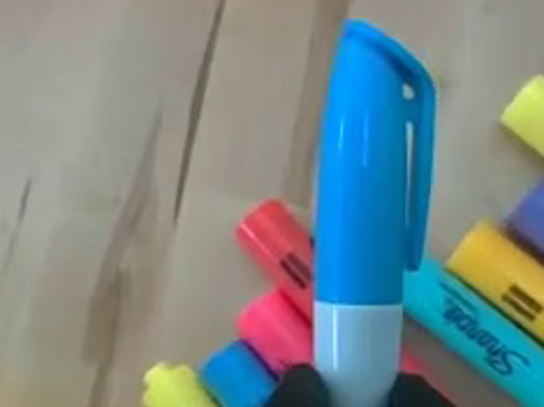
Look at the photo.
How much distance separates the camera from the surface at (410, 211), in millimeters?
Approximately 102 millimeters
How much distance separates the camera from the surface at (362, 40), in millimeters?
Approximately 100 millimeters
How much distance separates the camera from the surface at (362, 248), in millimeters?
Approximately 96 millimeters
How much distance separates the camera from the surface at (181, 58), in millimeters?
Approximately 269 millimeters
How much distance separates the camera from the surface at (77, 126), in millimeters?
Approximately 270 millimeters
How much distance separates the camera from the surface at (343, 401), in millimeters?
Approximately 96 millimeters
